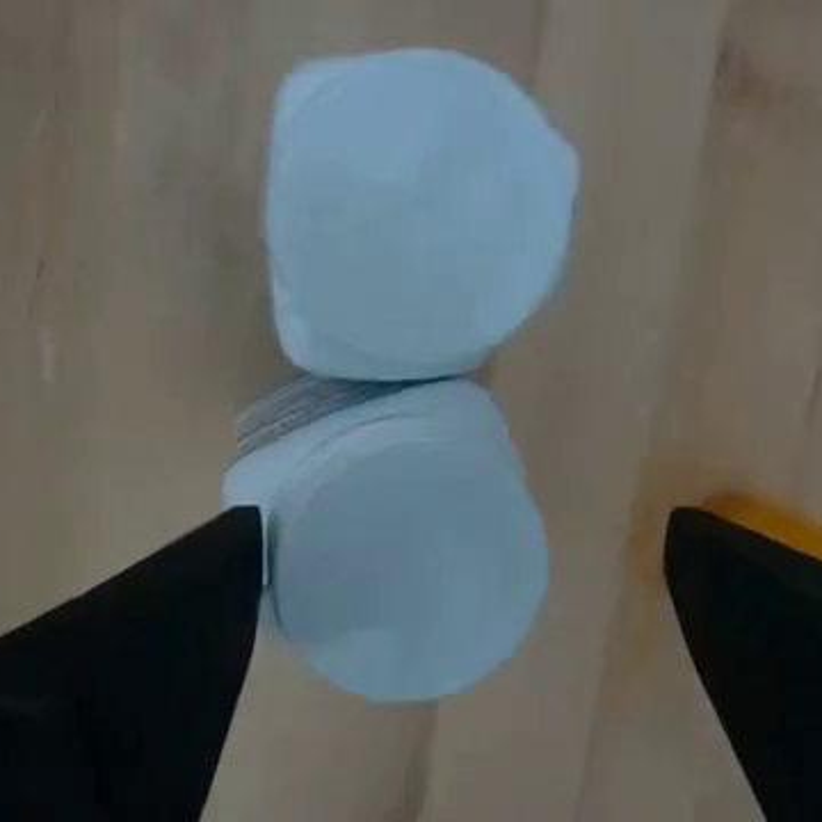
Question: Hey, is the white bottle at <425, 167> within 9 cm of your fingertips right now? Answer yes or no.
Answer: Yes.

